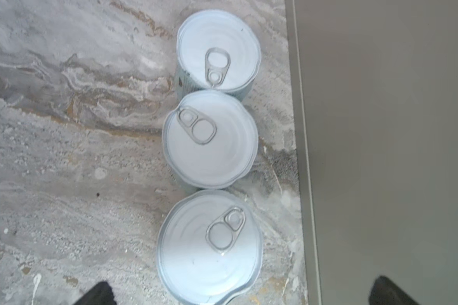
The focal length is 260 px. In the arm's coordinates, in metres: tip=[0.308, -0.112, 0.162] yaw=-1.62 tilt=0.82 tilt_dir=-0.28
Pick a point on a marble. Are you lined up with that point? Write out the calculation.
Marble: at (35, 4)
Spot straight below the gripper: (207, 270)
Error right in the image ~ -0.171 m
Error up in the image ~ 0.228 m
Image right, in the arm's axes = (cos(yaw), sin(yaw)) = (cos(-1.62), sin(-1.62)) = (-0.049, -0.999)
Image up, in the arm's axes = (-sin(yaw), cos(yaw)) = (0.999, -0.049)
Move = error right * image right + error up * image up = -0.171 * (-0.049, -0.999) + 0.228 * (0.999, -0.049) = (0.236, 0.160) m
New position = tip + move = (0.308, -0.112) + (0.236, 0.160) = (0.544, 0.048) m
Distance to move = sqrt(0.236**2 + 0.160**2) = 0.285 m
Lined up (within 0.02 m)? 0.285 >= 0.02, so no
